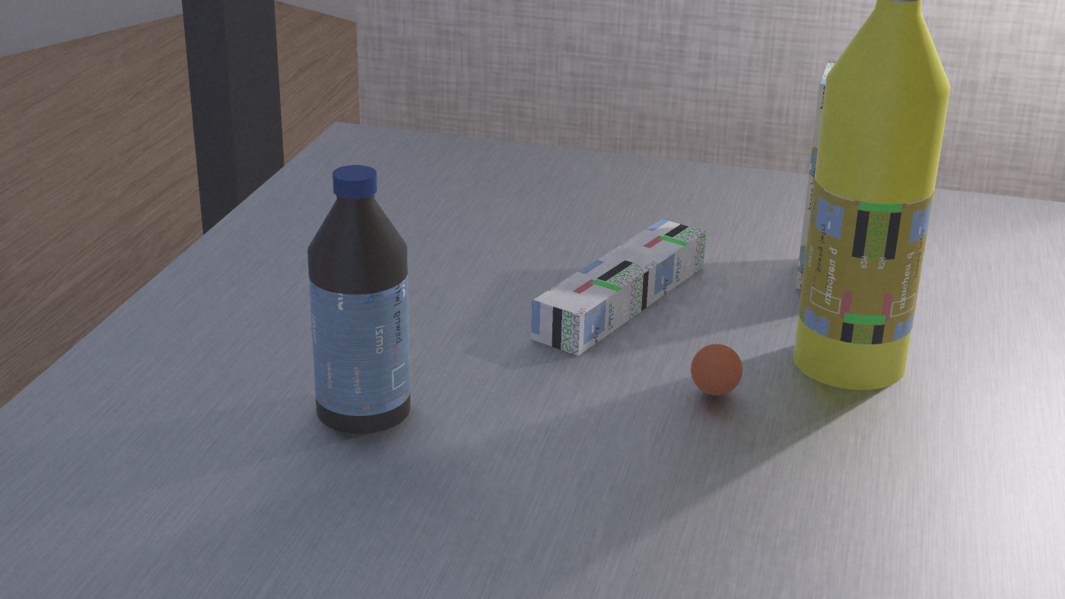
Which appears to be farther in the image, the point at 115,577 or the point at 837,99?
the point at 837,99

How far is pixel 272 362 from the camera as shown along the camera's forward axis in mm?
1107

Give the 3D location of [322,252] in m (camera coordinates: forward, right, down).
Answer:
(0.965, -0.143, -0.032)

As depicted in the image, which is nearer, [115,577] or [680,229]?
[115,577]

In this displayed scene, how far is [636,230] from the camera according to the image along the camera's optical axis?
135.1 cm

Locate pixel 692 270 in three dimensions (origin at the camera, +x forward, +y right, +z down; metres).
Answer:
(1.261, 0.143, -0.026)

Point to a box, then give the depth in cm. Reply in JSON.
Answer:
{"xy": [617, 286], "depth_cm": 115.6}

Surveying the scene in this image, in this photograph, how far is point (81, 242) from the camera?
3224 mm

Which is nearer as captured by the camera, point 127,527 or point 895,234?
point 127,527

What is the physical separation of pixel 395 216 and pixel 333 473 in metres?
0.448

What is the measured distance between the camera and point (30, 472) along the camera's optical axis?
0.963 metres

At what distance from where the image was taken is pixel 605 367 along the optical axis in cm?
111.0

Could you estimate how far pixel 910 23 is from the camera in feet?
3.231

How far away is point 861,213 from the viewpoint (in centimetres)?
102.5

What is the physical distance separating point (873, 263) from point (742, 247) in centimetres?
28.8

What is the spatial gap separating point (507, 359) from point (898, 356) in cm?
30.4

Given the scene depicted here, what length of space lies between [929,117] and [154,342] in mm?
621

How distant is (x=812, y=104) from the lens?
1.567 meters
